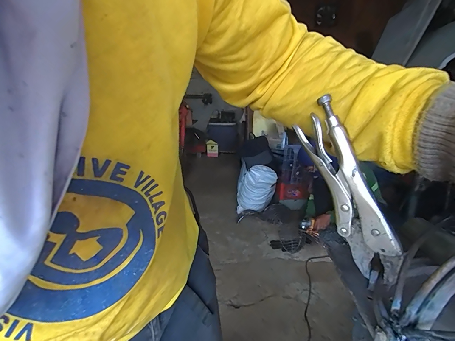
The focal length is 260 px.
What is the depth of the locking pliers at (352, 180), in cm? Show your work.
Edges: (312, 114), (392, 284)
Real size parallel to the image plane ~ 18.2 cm
Apparent size = sqrt((392 - 312)**2 + (284 - 114)**2) = 188 px
Distance from the camera = focal length * real size / apparent size = 260 * 18.2 / 188 = 25.2 cm
